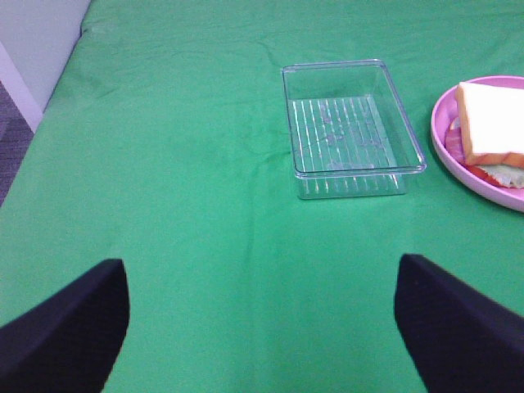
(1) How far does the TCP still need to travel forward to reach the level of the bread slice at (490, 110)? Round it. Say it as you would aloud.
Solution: thirteen inches
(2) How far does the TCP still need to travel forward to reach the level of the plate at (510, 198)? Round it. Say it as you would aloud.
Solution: ten inches
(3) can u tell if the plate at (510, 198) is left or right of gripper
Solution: right
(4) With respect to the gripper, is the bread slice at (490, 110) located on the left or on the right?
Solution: right
